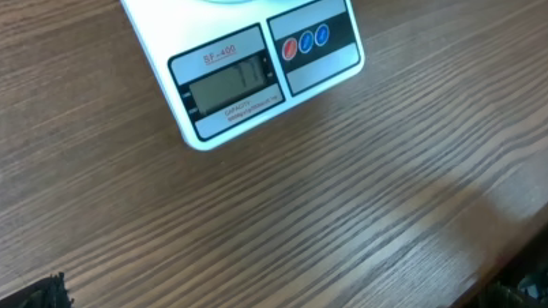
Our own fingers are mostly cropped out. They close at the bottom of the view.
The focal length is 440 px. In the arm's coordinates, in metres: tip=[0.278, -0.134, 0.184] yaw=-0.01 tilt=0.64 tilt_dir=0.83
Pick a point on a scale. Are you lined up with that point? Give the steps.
Scale: at (250, 42)
Going straight down, the gripper lands at: (139, 202)
Gap right in the picture ~ 0.064 m
Gap up in the picture ~ 0.102 m
Picture right, in the arm's axes = (cos(yaw), sin(yaw)) = (cos(-0.01), sin(-0.01)) = (1.000, -0.010)
Picture up, in the arm's axes = (-sin(yaw), cos(yaw)) = (0.010, 1.000)
Move = gap right * picture right + gap up * picture up = 0.064 * (1.000, -0.010) + 0.102 * (0.010, 1.000) = (0.065, 0.101) m
New position = tip + move = (0.278, -0.134) + (0.065, 0.101) = (0.343, -0.033) m
Distance to move = sqrt(0.065**2 + 0.101**2) = 0.120 m
Lined up (within 0.02 m)? 0.120 >= 0.02, so no
